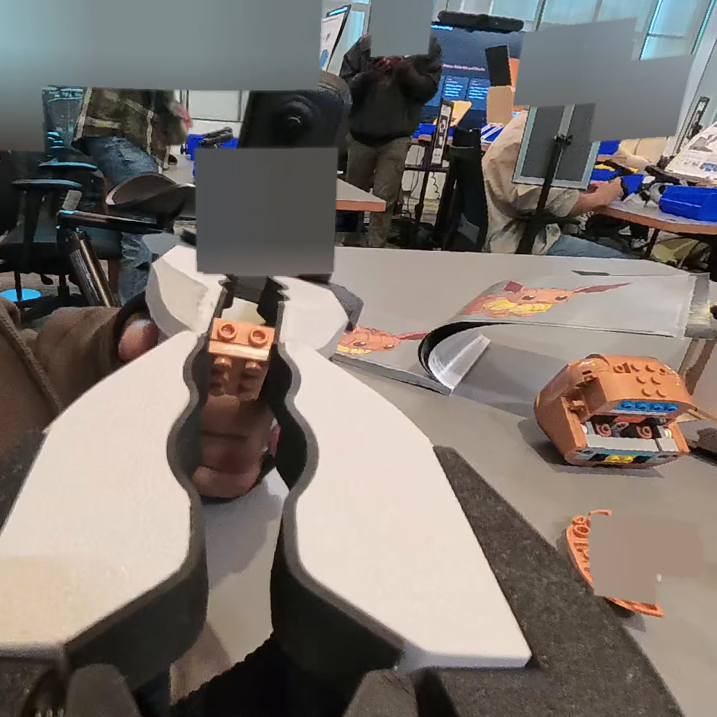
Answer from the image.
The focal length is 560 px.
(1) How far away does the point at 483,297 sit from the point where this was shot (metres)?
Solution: About 0.470 m.
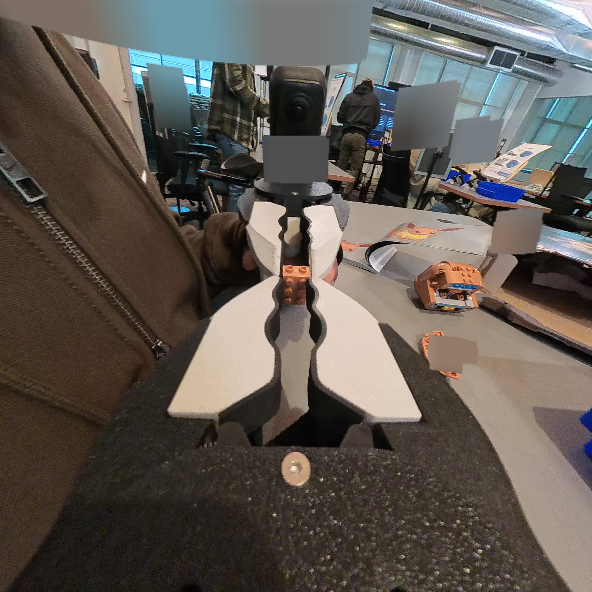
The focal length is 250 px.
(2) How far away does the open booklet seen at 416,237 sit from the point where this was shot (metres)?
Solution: About 0.366 m.
